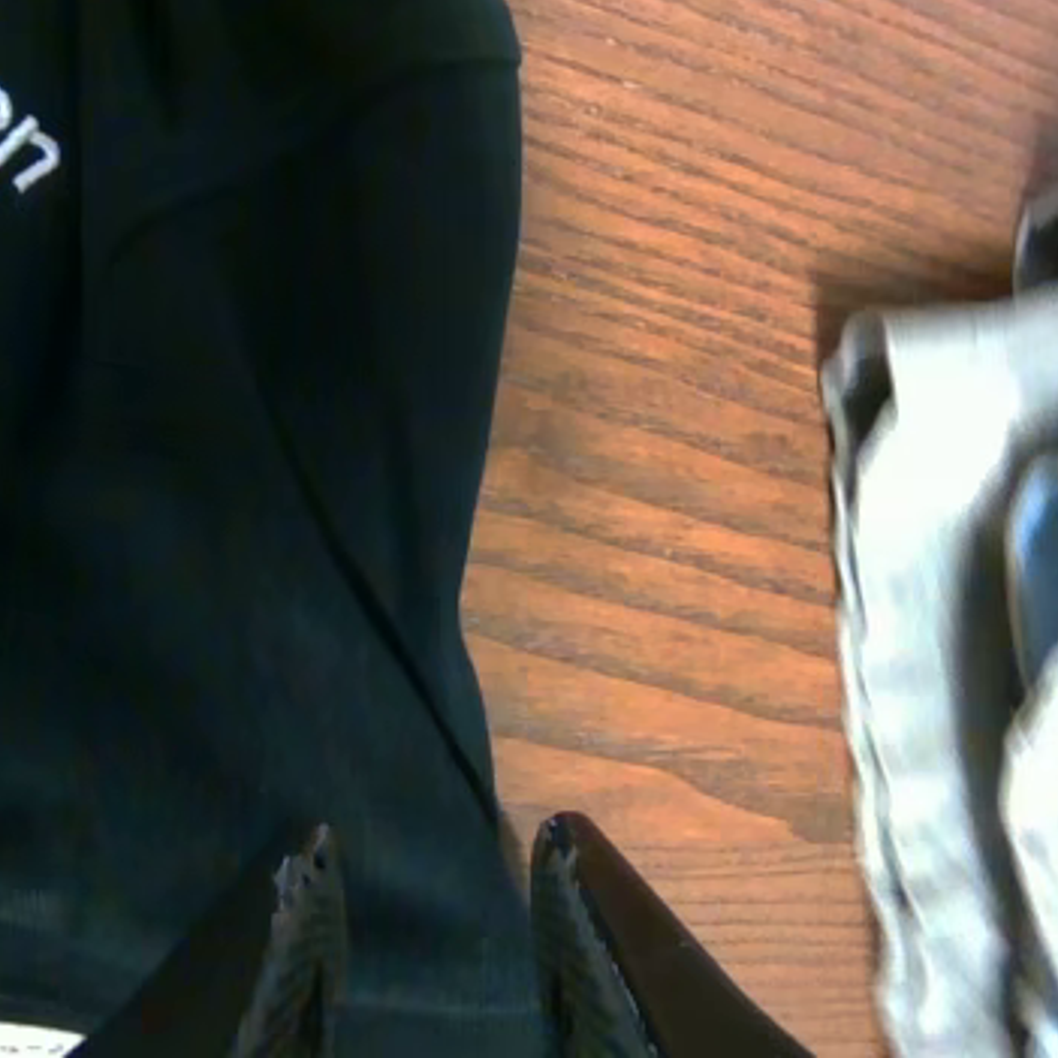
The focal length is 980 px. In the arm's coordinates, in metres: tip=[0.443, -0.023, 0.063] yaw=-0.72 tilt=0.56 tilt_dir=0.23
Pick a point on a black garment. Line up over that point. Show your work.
Black garment: at (4, 640)
Spot straight below the gripper: (308, 737)
Offset right in the image ≈ -0.042 m
Offset up in the image ≈ 0.015 m
Image right, in the arm's axes = (cos(yaw), sin(yaw)) = (cos(-0.72), sin(-0.72)) = (0.752, -0.659)
Image up, in the arm's axes = (-sin(yaw), cos(yaw)) = (0.659, 0.752)
Move = offset right × image right + offset up × image up = -0.042 × (0.752, -0.659) + 0.015 × (0.659, 0.752) = (-0.022, 0.039) m
New position = tip + move = (0.443, -0.023) + (-0.022, 0.039) = (0.421, 0.016) m
Distance to move = √((-0.022)² + 0.039²) = 0.045 m
Lined up to begin with (within 0.02 m)? 0.045 ≥ 0.02, so no
